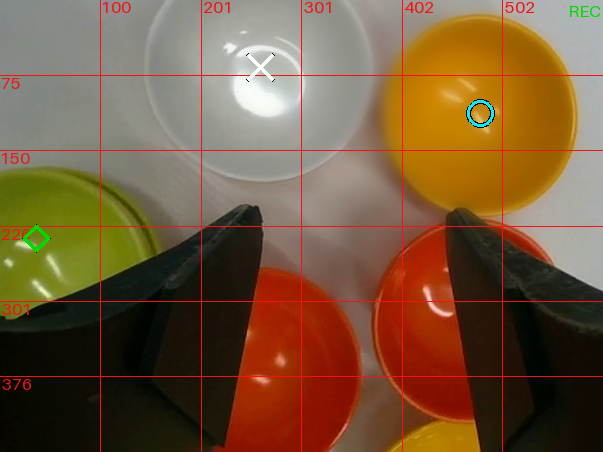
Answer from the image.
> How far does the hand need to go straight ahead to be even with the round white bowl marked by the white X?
15.1 centimetres.
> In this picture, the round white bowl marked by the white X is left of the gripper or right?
Left.
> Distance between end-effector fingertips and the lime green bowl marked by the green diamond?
19.5 centimetres.
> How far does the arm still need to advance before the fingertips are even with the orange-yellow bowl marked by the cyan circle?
13.4 centimetres.
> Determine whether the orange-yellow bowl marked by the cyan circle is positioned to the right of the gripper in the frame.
Yes.
